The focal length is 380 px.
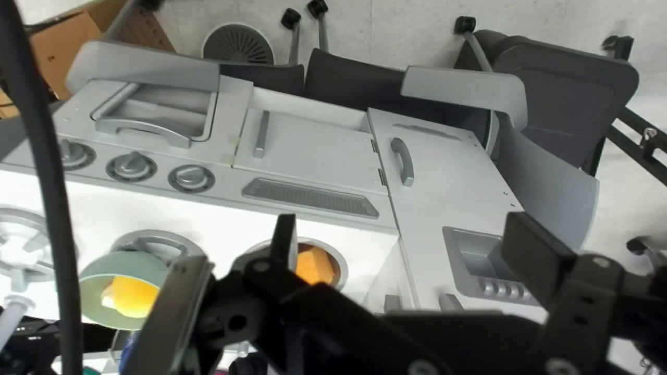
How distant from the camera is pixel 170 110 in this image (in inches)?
24.54

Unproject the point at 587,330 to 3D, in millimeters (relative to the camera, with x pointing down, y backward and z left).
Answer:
(31, -83, -55)

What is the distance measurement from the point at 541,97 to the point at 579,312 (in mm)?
1162

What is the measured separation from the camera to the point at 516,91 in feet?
2.166

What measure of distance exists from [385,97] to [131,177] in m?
0.553

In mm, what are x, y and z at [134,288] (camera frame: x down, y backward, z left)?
(117, -445, 231)

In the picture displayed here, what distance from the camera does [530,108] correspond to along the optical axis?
1101 mm

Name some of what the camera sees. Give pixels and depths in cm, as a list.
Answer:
- square orange cushion [314,264]: 50.8 cm
- round yellow cushion [134,298]: 44.4 cm
- closed cabinet [443,172]: 70.9 cm
- pale green bowl [122,261]: 45.0 cm

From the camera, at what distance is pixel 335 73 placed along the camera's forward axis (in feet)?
2.720

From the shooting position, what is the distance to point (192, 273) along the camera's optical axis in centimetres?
10.8

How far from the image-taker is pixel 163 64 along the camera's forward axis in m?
0.610

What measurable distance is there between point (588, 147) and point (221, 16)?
1211mm

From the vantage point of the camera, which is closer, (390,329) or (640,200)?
(390,329)

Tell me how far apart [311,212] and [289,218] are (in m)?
0.367

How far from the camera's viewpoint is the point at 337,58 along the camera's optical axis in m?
0.827

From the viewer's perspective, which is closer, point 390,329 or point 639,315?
point 390,329

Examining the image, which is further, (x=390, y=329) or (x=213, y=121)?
(x=213, y=121)

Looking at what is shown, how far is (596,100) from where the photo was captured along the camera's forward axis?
1.098 meters
